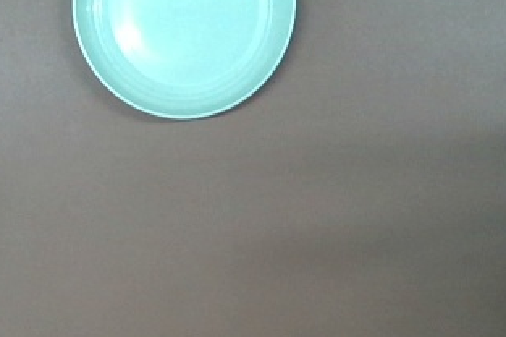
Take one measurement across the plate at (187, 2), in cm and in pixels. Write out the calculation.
Physical span ≈ 19.8 cm
Opposite edges: (73, 2), (295, 2)
Span in the image = 295 − 73 = 222 px
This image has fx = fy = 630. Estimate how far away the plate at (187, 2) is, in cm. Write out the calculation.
Distance = focal length × physical span ÷ span in the image = 630 × 19.8 ÷ 222 = 56.2 cm
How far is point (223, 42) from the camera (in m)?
0.579
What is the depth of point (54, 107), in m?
0.598
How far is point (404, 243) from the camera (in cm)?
61.7
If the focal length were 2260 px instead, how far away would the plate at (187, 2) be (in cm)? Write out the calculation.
Distance = focal length × physical span ÷ span in the image = 2260 × 19.8 ÷ 222 = 201.6 cm
